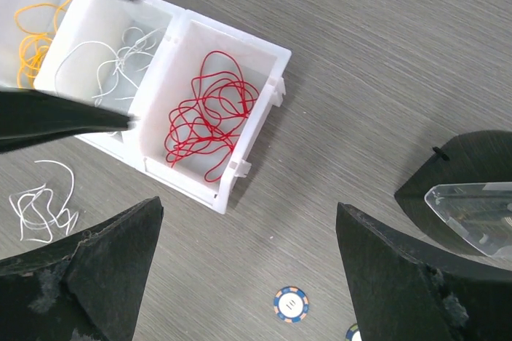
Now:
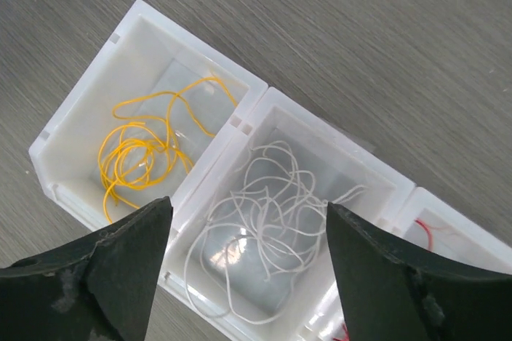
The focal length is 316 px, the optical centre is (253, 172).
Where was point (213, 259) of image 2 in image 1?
hidden
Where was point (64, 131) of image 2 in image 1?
out of view
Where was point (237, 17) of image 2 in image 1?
out of view
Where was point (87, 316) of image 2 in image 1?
on the gripper
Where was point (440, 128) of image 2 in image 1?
out of view
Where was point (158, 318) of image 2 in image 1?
[76, 167]
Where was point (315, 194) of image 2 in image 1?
hidden
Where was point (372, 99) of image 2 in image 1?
out of view
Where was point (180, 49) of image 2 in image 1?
out of view
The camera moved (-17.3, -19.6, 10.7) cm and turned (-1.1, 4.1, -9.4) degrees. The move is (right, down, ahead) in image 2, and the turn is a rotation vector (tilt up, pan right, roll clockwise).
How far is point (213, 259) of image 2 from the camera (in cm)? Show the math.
Same point in image 1: hidden, so can't triangulate
Depth: about 29.3 cm
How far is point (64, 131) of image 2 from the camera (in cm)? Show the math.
Same point in image 1: out of view, so can't triangulate
Depth: about 24.7 cm
